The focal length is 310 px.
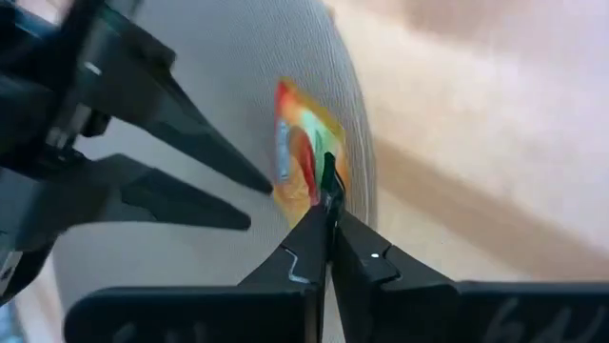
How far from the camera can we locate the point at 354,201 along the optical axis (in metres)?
0.137

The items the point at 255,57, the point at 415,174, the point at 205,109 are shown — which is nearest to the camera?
the point at 415,174

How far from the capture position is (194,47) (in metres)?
0.207

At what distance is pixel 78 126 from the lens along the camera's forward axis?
119 millimetres

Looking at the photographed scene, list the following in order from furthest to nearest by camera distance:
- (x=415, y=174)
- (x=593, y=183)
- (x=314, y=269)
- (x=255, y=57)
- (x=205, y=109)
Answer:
(x=205, y=109) → (x=255, y=57) → (x=415, y=174) → (x=593, y=183) → (x=314, y=269)

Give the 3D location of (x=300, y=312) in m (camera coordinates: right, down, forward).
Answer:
(0.000, 0.015, 0.033)

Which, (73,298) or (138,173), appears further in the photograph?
(73,298)

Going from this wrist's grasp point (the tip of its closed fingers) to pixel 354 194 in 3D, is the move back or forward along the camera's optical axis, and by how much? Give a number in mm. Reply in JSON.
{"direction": "forward", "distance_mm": 28}

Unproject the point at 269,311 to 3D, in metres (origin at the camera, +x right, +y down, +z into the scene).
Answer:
(-0.004, 0.015, 0.033)

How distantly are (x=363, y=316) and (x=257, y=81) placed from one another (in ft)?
0.455

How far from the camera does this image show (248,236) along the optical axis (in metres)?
0.171

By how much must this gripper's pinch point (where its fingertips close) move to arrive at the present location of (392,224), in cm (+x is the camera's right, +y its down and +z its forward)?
(2.7, 0.4, 1.9)

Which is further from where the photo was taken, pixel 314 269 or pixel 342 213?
pixel 342 213

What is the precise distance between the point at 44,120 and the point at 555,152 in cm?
17.4

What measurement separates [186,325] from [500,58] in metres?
0.125

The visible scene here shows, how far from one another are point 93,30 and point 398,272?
0.116m

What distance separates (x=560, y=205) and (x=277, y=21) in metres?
0.150

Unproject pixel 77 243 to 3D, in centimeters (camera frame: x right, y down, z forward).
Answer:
(-22.2, 7.2, 30.2)

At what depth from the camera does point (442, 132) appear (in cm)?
11.8

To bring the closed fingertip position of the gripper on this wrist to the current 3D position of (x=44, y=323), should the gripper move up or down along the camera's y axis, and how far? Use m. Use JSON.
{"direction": "down", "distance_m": 0.156}

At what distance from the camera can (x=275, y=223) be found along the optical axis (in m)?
0.159

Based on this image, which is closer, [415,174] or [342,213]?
[342,213]

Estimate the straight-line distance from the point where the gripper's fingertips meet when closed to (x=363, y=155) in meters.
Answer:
0.040

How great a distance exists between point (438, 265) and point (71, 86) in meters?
0.149

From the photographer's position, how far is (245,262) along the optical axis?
173mm

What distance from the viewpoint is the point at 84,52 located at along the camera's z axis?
101 millimetres

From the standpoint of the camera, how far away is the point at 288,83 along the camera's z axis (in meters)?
0.160
